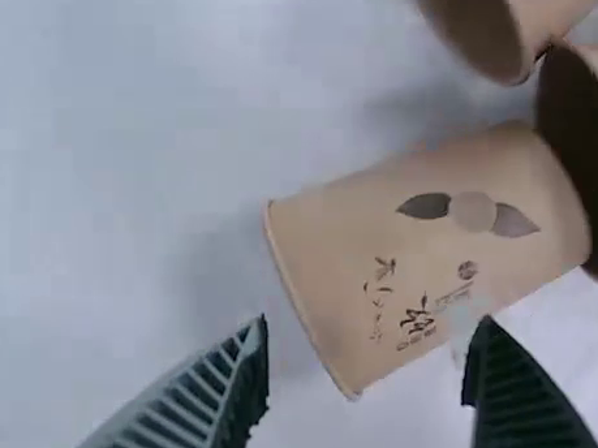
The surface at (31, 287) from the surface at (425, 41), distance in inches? about 7.5 in
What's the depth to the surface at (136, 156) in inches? about 9.5 in
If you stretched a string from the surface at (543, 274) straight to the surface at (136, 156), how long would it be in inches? about 6.2 in
